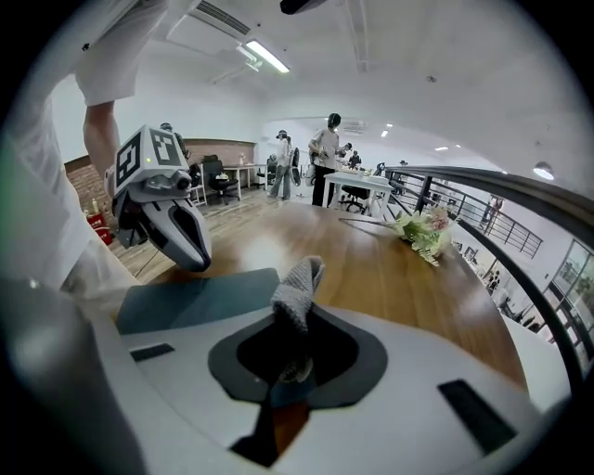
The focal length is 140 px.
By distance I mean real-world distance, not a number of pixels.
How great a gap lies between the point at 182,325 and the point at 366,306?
0.210 metres

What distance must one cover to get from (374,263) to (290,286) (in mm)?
199

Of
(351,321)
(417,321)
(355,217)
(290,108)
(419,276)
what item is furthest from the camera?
(290,108)

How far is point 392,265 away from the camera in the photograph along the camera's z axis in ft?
0.763

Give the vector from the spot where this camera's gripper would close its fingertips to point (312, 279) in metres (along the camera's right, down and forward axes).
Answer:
(0.017, -0.017, 0.007)

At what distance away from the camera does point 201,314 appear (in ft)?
0.381

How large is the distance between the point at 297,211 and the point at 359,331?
0.406 meters

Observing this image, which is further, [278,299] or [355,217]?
[355,217]

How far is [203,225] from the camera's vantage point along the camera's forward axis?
188 millimetres

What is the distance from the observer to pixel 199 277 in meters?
0.177

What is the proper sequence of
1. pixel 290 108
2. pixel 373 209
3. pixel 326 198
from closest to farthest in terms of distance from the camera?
pixel 326 198
pixel 373 209
pixel 290 108

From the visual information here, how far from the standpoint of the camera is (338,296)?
0.173m

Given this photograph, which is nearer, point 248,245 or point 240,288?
point 240,288

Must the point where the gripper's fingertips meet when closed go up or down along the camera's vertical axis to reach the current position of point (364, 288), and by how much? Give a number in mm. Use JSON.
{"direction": "down", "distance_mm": 24}

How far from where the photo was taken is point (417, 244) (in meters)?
0.281

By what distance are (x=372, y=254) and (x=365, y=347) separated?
24.1 centimetres

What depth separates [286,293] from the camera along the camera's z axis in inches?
3.68

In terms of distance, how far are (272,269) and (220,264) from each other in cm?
9.5

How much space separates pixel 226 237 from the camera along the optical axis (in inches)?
11.10

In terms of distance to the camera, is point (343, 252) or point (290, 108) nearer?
point (343, 252)

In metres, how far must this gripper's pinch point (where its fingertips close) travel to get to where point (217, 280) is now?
0.108

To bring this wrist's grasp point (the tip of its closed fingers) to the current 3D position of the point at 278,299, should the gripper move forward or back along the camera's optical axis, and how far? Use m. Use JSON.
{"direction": "back", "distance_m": 0.020}

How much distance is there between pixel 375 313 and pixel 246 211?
2.791 meters

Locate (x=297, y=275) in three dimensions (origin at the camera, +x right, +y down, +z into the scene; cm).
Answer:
(-0.2, 3.1, 10.8)

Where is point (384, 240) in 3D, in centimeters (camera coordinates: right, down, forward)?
(20.5, 1.2, 31.3)

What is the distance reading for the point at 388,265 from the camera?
0.760ft

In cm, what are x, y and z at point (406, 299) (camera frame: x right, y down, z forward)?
(15.2, 9.2, 16.5)
